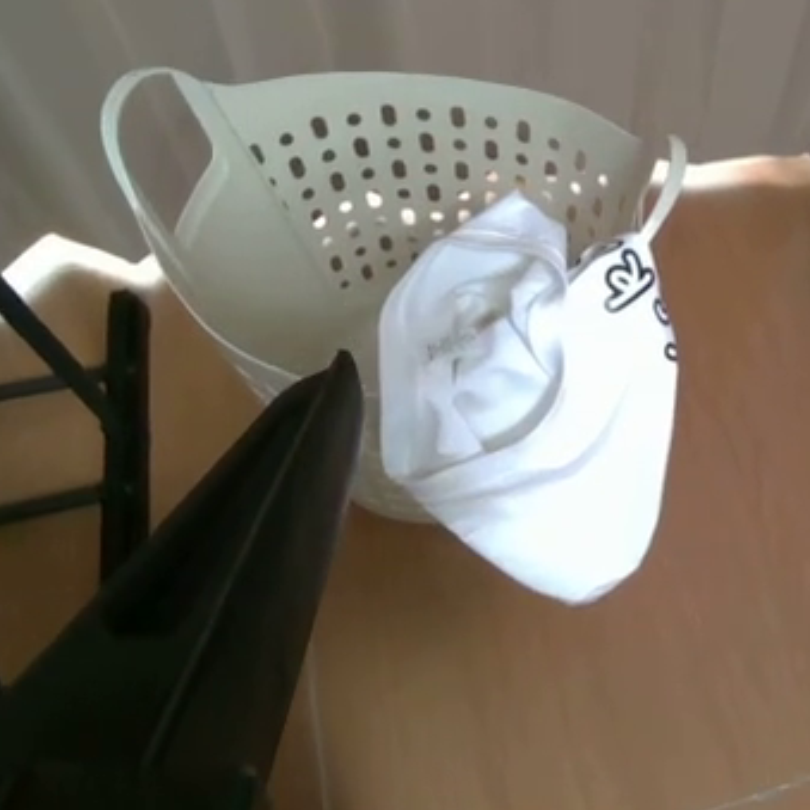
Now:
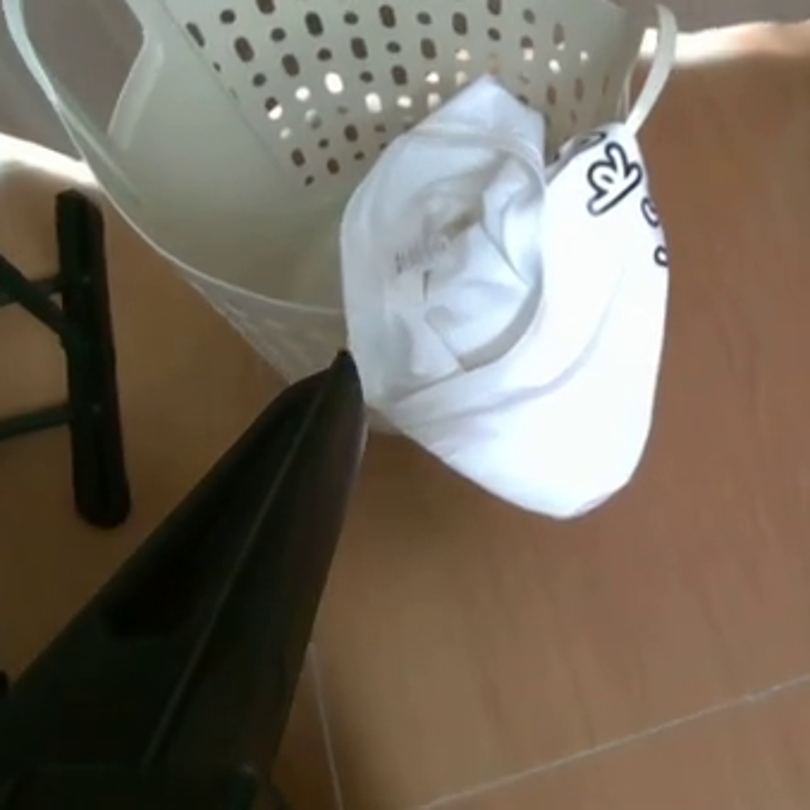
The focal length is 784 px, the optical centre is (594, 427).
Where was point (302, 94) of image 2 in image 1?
[345, 207]
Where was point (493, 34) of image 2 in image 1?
[521, 159]
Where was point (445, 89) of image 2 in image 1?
[475, 206]
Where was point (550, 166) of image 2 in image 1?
[572, 268]
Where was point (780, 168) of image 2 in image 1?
[781, 284]
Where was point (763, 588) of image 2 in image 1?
[769, 684]
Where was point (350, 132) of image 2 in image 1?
[384, 242]
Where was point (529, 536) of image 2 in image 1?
[538, 623]
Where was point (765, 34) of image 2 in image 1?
[766, 167]
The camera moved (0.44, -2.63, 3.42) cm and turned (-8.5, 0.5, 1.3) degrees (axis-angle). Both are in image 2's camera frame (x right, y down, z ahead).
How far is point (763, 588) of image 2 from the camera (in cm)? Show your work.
Same point in image 1: (769, 684)
Lens distortion: small
Without the rotation = (769, 684) rotated by (8.5, -0.5, -1.3) degrees = (760, 556)
Parallax in y = 556 - 588 = -32 px
Pixels from centre = 556 - 427 = 129 px
Depth = (focal length × move down - pixels from centre × move ahead) / parallax = (784 × (-2.63) - 129 × 3.42) / (-32) = (-2061.92 - 441.18) / (-32) = -2503.1 / (-32) = 78.2 cm
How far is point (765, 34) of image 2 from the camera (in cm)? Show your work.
Same point in image 1: (766, 167)
Lens distortion: small
Without the rotation = (766, 167) rotated by (8.5, -0.5, -1.3) degrees = (762, 27)
Parallax in y = 27 - 34 = -7 px, too small to triangulate
Estimated depth ≈ 110.3 cm
